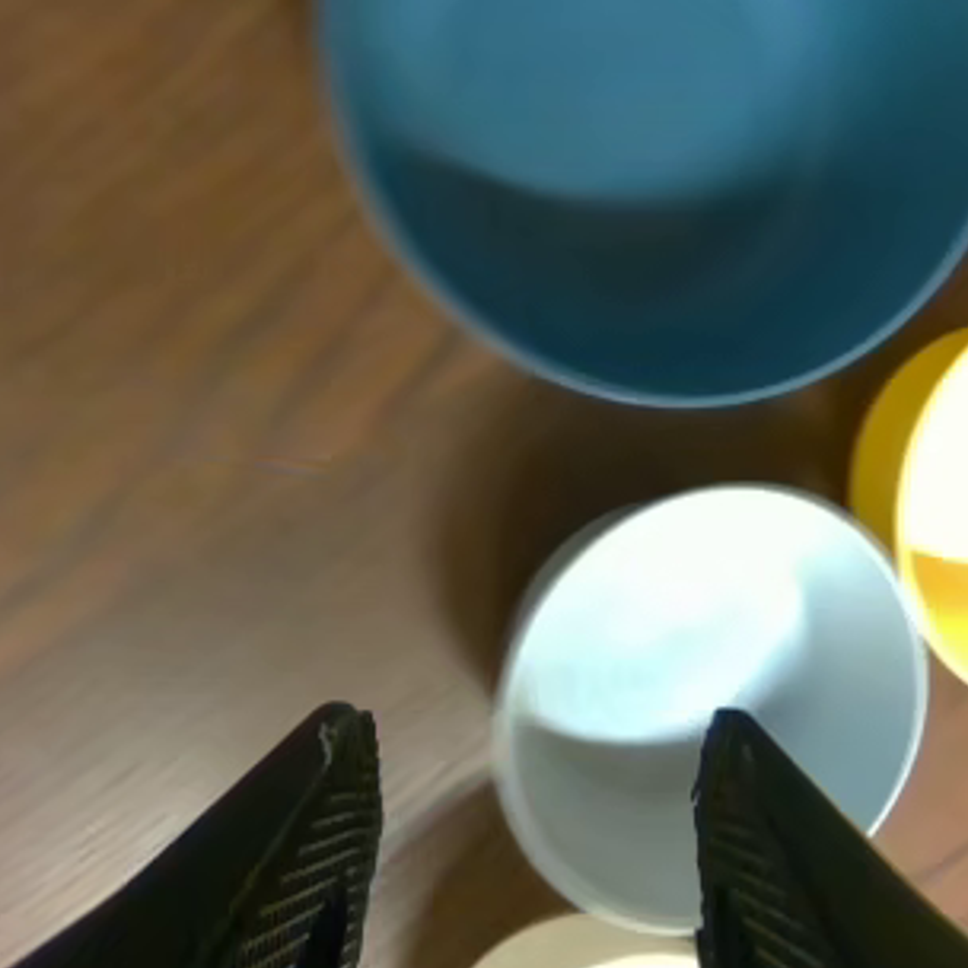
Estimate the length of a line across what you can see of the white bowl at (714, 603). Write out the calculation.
Real size ≈ 12.5 cm
Edges: (505, 803), (899, 588)
Size in the image = √((899 − 505)² + (803 − 588)²) = 449 px
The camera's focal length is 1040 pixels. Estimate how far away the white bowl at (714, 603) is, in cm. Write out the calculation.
Distance = focal length × real size ÷ size in the image = 1040 × 12.5 ÷ 449 = 29.0 cm
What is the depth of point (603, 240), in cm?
29.3
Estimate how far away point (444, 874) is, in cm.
30.2
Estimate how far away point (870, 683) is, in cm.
30.4
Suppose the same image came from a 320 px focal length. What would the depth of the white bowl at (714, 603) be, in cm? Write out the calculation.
Distance = focal length × real size ÷ size in the image = 320 × 12.5 ÷ 449 = 8.9 cm
